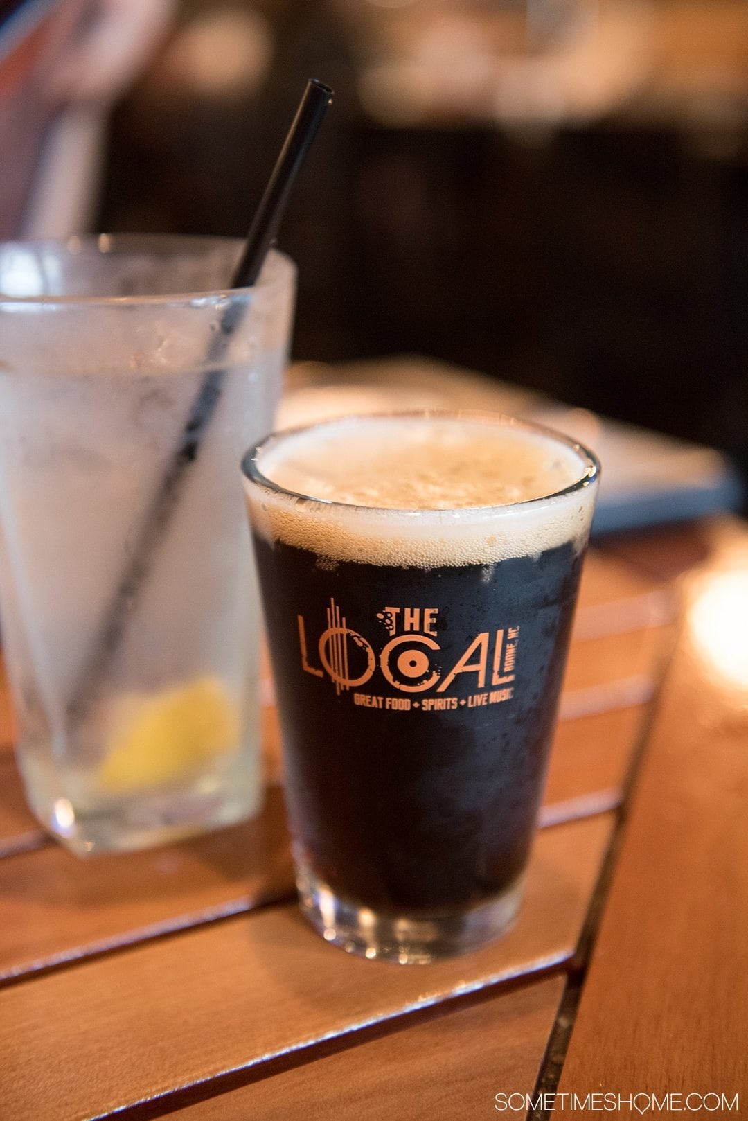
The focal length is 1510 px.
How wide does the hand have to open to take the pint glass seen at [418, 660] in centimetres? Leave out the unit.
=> 6.9
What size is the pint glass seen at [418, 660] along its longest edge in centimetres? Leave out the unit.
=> 13.0
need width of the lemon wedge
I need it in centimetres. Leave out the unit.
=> 2.4
